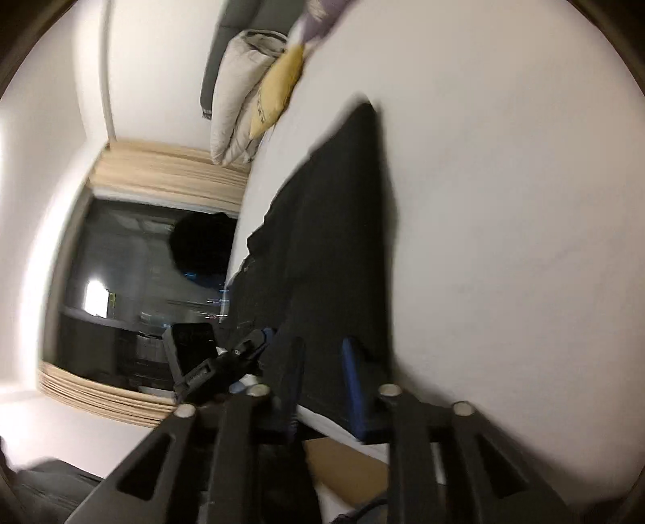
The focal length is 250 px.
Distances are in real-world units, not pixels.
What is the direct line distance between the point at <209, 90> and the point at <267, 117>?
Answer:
59.5 inches
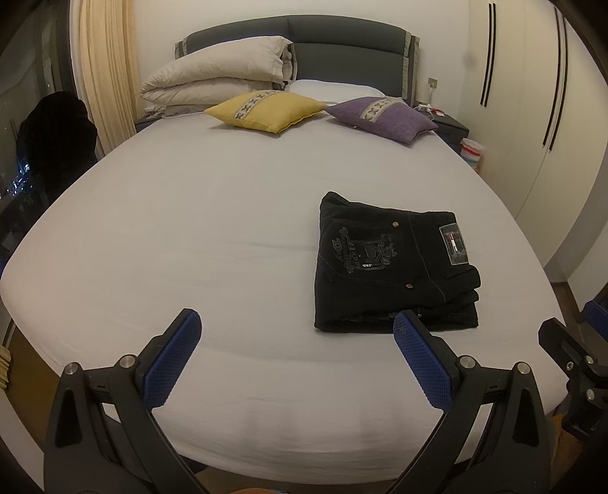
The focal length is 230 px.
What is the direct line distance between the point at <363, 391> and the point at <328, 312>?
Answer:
4.0 inches
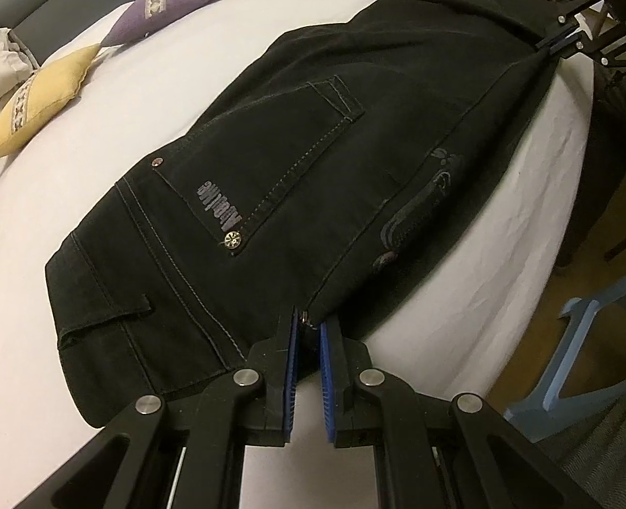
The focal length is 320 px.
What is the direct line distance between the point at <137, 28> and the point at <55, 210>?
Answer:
26.6 inches
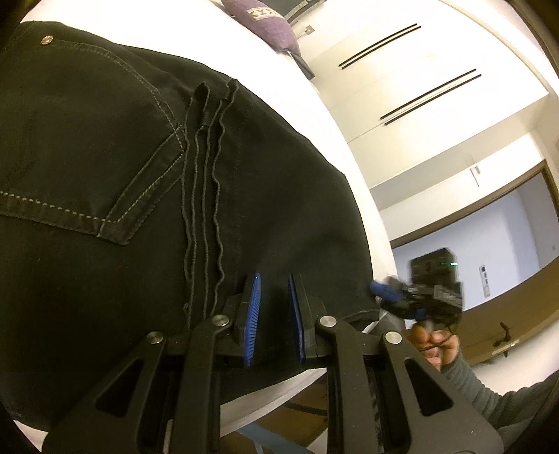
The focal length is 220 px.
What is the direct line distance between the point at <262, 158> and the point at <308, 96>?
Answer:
23.8 inches
